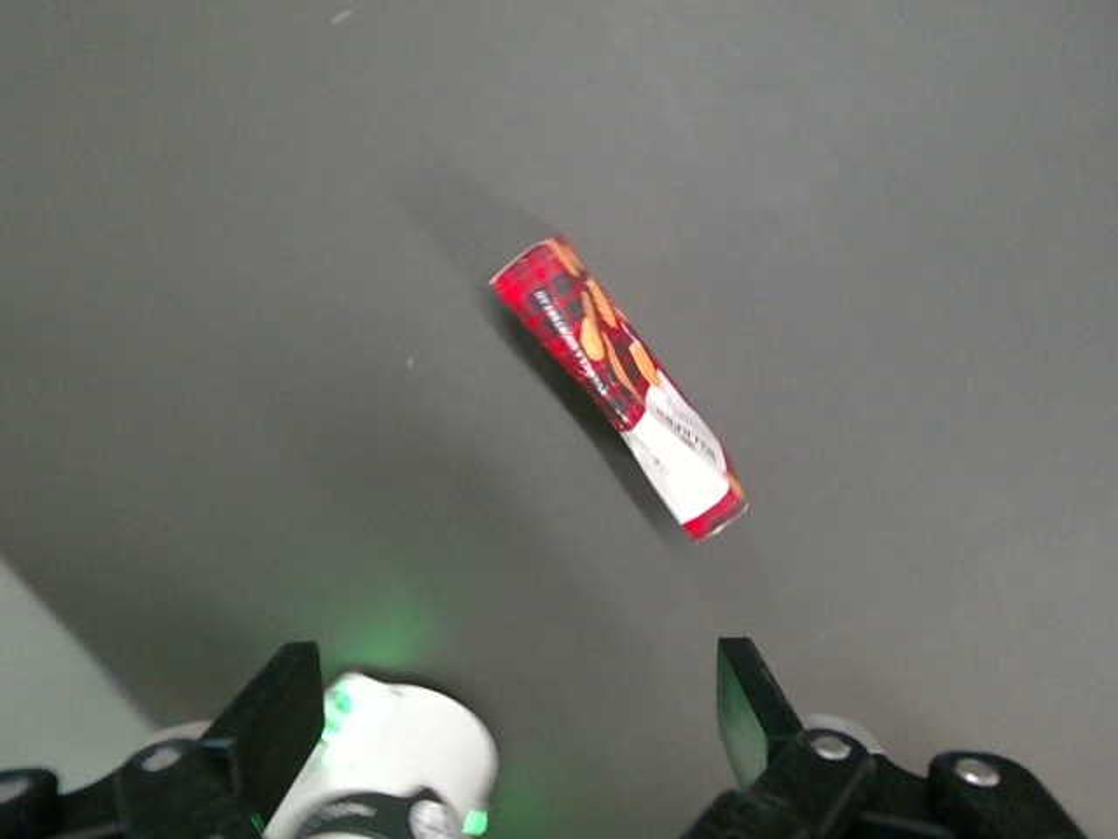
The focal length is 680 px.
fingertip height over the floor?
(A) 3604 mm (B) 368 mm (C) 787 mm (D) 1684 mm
(B) 368 mm
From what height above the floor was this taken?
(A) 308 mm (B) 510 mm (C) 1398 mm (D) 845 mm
(B) 510 mm
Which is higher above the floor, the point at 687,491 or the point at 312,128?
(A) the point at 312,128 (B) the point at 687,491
(B) the point at 687,491
